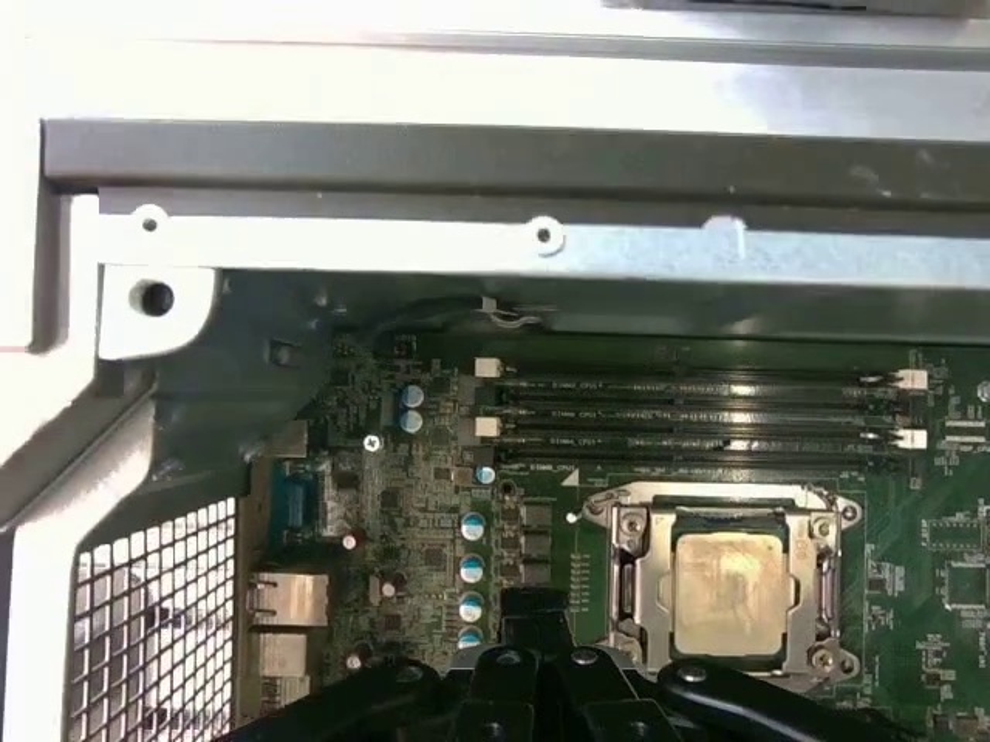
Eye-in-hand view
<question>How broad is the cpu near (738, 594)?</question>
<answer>1.6 inches.</answer>
